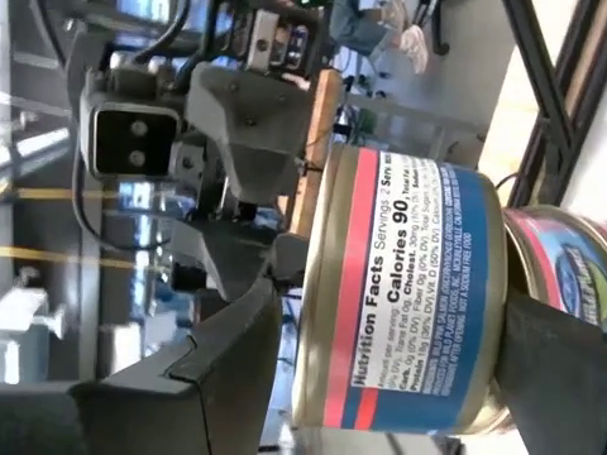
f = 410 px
Which object has the greater depth, the point at (39, 200) or the point at (240, 145)?
=> The point at (39, 200) lies farther out.
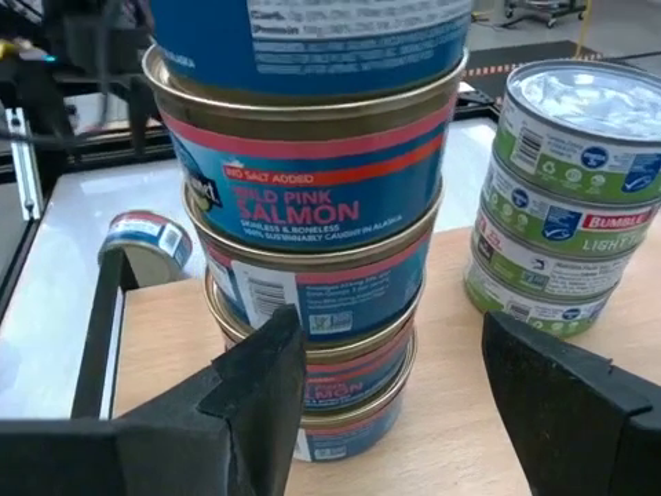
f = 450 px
Which object has the greater depth, the point at (329, 47) or the point at (240, 207)?
=> The point at (240, 207) lies farther out.
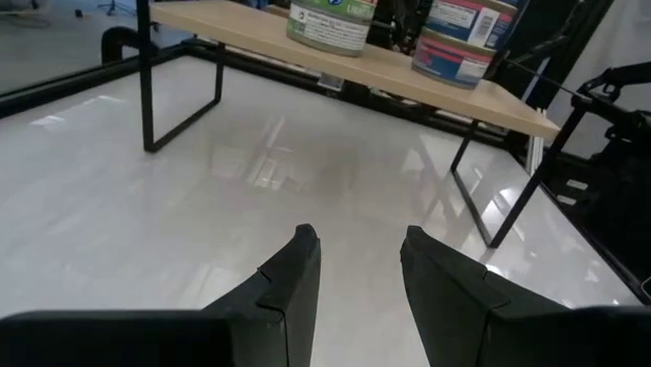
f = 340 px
Which object has the greater depth, the point at (309, 38) or the point at (436, 341)?
=> The point at (309, 38) lies farther out.
